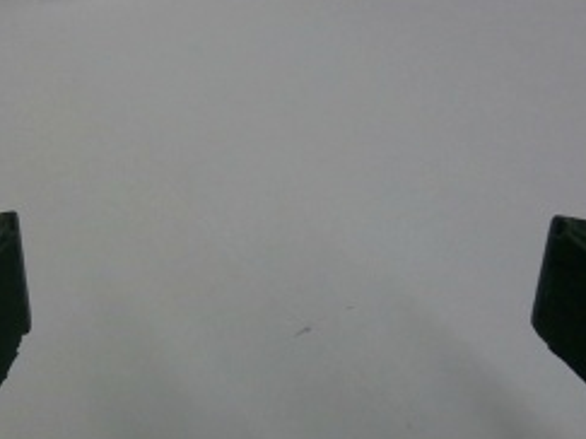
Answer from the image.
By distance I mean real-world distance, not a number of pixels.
| distance between the point at (227, 428) and the point at (61, 312) | 7.1 cm |
| more distant: the point at (536, 51) or the point at (100, 167) | The point at (536, 51) |
| larger camera distance the point at (273, 44) or the point at (61, 312) | The point at (273, 44) |
| the point at (406, 78)/the point at (227, 428) closer to camera | The point at (227, 428) |
